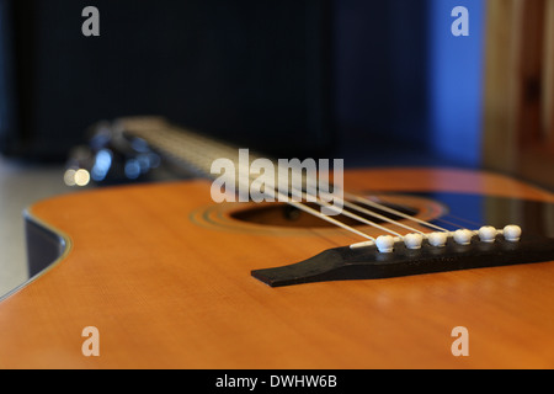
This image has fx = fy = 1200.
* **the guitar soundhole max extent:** 9.8 cm
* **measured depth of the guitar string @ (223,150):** 76.4 cm
